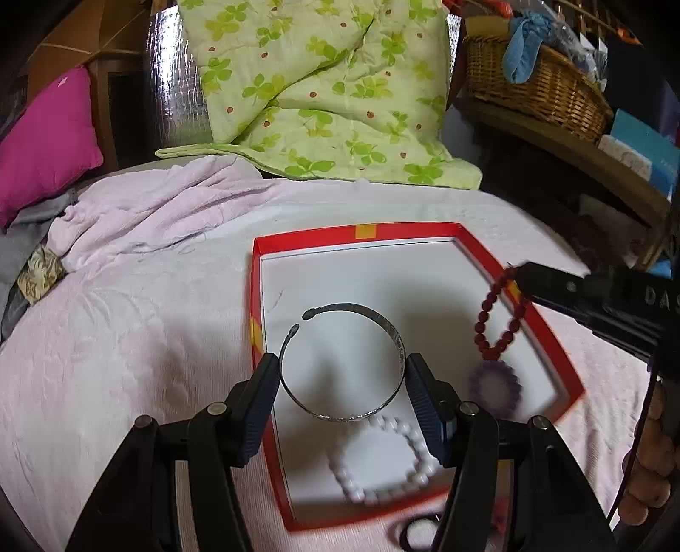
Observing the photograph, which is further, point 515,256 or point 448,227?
point 515,256

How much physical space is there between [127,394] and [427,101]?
936mm

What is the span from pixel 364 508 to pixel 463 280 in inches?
9.89

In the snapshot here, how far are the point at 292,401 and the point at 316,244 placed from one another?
0.581 feet

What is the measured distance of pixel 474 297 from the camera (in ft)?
0.843

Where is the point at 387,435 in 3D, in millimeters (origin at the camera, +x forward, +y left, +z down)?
(157, -33, 99)

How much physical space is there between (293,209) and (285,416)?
1.053 ft

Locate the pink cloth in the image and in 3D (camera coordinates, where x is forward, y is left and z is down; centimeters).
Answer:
[128, 340], at (19.3, 21.0, 4.8)

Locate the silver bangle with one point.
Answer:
(340, 361)

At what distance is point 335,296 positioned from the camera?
246mm

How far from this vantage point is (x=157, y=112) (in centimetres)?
54.2

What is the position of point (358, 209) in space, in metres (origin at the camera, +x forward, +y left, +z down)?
(0.403, -0.030, -0.132)

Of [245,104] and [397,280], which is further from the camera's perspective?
[245,104]

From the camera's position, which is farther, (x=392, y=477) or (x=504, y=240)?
(x=504, y=240)

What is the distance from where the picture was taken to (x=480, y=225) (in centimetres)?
41.1

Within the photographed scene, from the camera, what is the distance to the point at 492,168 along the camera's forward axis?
86.7cm

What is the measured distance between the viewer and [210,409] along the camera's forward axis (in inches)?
2.88

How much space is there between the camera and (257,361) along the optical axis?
0.169 meters

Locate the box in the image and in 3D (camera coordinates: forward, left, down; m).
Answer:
(425, 232), at (0.318, -0.110, -0.077)

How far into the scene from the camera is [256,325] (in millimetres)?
195
